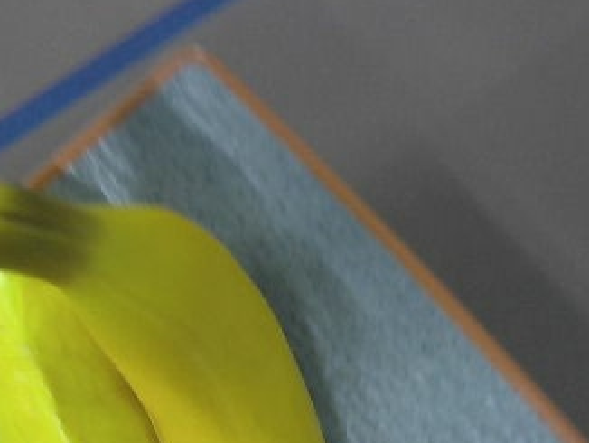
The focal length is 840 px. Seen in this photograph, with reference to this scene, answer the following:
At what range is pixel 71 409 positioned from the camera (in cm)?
19.6

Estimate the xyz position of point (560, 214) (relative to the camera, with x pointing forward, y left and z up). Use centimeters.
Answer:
(28.6, -9.1, 0.2)

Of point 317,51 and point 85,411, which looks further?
point 317,51

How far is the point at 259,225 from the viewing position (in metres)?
0.229

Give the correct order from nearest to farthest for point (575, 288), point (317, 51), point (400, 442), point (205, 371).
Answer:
point (205, 371) → point (400, 442) → point (575, 288) → point (317, 51)

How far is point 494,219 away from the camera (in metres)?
0.285

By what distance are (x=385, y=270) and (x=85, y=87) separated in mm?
137

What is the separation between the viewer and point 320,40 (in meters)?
0.301

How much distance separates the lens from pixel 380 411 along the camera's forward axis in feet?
0.714

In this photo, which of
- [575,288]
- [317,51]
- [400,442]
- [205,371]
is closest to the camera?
[205,371]

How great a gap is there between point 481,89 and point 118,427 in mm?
174

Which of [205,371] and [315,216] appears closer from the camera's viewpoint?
[205,371]

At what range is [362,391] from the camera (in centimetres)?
21.9

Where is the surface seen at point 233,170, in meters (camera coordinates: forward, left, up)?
(0.229, 0.016, 0.014)

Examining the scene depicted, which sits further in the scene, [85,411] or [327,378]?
[327,378]

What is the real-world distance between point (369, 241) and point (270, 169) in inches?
1.30

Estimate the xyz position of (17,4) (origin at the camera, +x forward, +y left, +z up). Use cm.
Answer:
(30.6, 9.7, 7.6)

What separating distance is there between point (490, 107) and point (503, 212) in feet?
0.123

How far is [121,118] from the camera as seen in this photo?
229 mm

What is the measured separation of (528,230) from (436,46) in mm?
72

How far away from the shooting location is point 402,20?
302mm

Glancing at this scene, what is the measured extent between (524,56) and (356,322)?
131mm

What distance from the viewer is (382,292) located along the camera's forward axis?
0.221 meters
